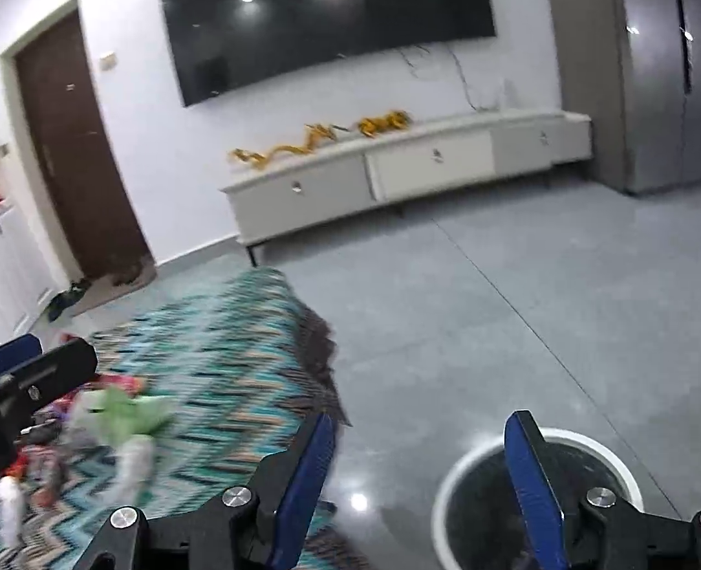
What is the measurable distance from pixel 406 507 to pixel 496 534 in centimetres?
22.1

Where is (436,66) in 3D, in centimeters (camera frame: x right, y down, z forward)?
(38.3, -110.3, 175.9)

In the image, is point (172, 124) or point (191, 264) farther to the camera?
point (191, 264)

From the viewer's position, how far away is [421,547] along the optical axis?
58.6 cm

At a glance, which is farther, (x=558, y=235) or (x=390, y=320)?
(x=558, y=235)

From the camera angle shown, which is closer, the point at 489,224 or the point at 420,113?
the point at 489,224

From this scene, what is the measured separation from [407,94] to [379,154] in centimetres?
43.1

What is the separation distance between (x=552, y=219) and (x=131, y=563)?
175.3 centimetres

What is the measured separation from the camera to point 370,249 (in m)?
1.66

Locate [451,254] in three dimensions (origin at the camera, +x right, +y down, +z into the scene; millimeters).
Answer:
(376, -116, 1459)

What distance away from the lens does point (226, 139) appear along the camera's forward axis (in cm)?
182.7

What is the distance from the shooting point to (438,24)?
1.60m

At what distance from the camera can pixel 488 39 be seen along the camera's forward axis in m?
1.70

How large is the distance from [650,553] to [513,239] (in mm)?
1525

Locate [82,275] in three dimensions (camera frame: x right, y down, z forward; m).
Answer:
(-2.110, -0.121, 2.602)

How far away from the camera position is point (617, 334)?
2.854 feet

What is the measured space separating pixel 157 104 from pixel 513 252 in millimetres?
1795

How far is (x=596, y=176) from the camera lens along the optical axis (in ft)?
5.81

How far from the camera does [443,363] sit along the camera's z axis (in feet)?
3.22

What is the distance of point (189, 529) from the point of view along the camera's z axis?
0.07 meters

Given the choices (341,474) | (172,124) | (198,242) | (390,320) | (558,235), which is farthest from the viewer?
(198,242)

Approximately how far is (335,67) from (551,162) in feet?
3.81

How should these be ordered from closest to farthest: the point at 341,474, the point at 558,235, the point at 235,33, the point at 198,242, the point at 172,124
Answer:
the point at 341,474, the point at 558,235, the point at 235,33, the point at 172,124, the point at 198,242
